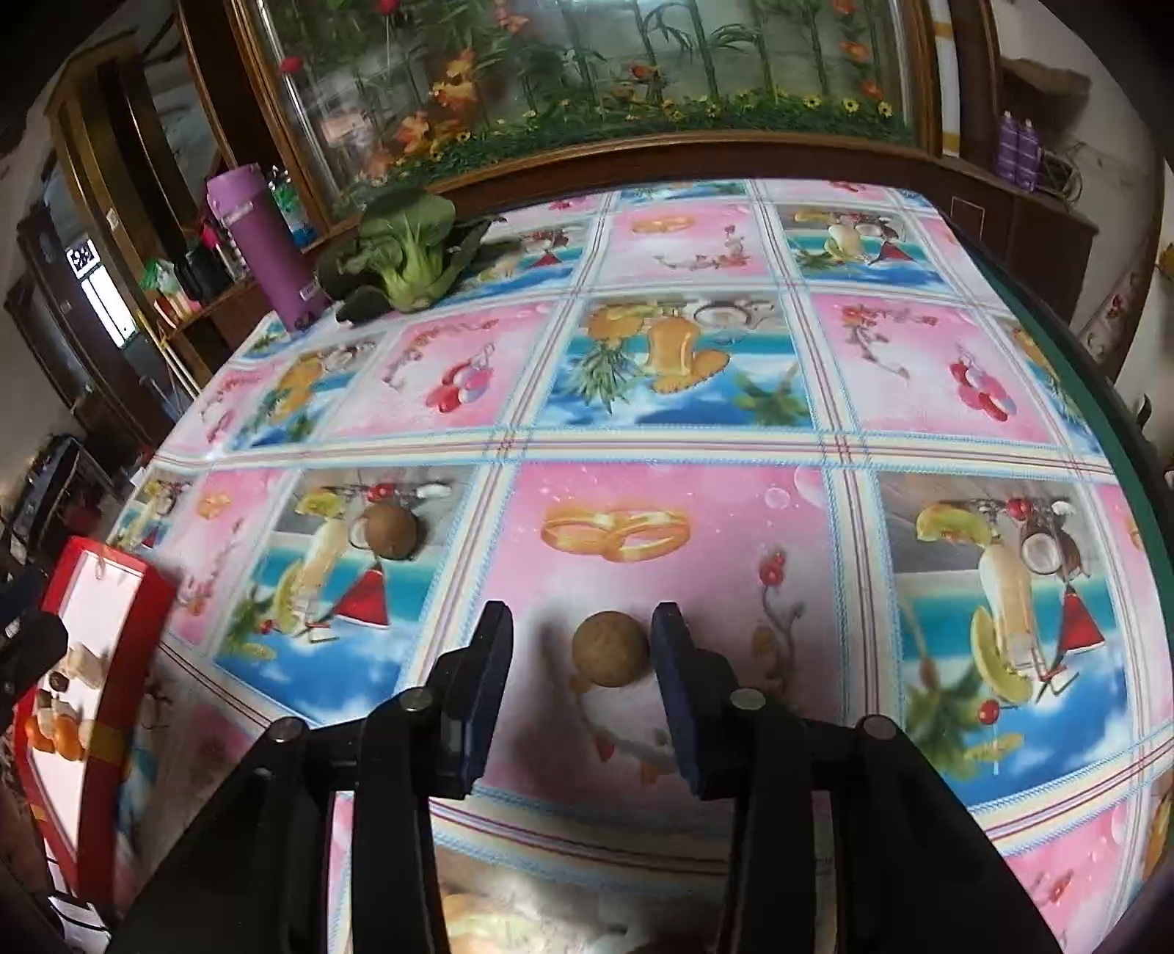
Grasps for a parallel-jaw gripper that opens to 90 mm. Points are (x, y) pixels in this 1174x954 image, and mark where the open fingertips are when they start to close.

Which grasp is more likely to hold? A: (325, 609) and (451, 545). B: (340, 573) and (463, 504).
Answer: B

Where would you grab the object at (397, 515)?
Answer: [[374, 605], [423, 484]]

